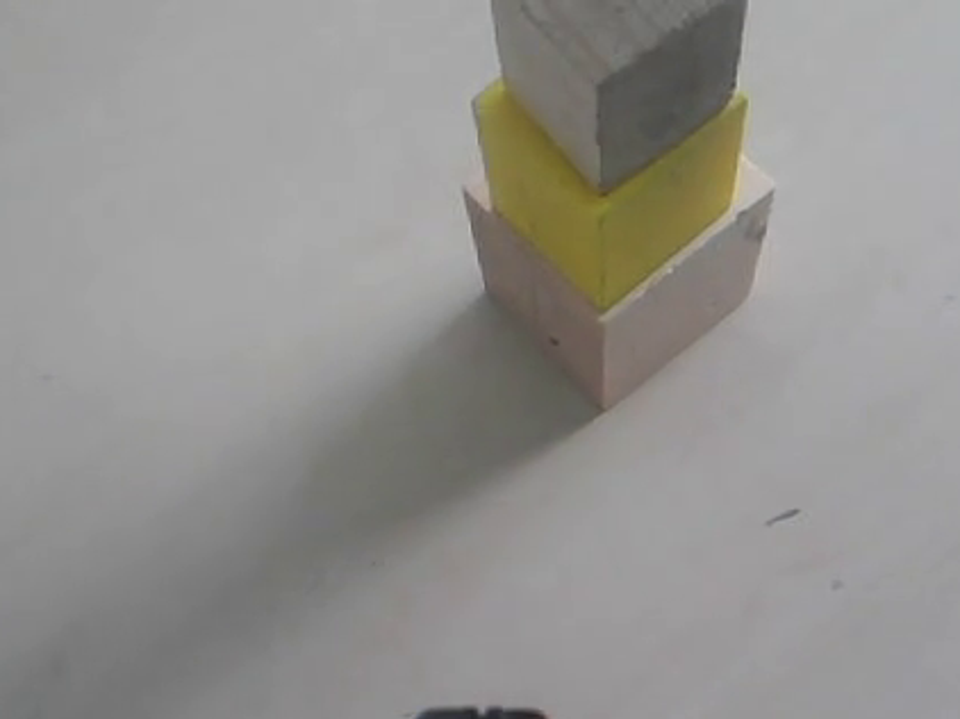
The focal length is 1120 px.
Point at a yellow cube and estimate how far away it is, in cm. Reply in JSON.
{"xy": [608, 240], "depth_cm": 34.3}
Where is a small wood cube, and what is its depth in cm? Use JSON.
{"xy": [613, 351], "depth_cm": 41.1}
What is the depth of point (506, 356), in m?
0.468
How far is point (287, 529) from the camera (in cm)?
45.5
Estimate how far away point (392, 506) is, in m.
0.453
